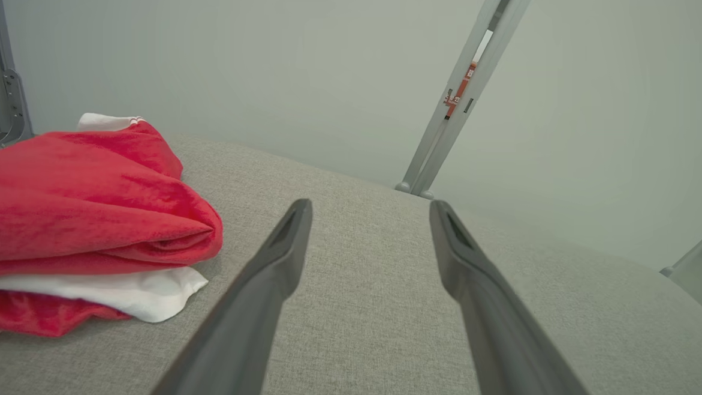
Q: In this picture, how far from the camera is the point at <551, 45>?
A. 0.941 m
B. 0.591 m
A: B. 0.591 m
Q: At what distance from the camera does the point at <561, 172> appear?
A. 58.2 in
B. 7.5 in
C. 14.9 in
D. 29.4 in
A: D. 29.4 in
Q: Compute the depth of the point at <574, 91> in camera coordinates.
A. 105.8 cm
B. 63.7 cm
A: B. 63.7 cm
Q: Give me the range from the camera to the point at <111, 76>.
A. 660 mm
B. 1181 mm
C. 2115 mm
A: A. 660 mm
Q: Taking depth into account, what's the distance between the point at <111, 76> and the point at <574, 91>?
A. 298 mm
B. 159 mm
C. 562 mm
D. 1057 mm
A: D. 1057 mm
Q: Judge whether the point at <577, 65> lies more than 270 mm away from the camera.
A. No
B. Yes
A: B. Yes
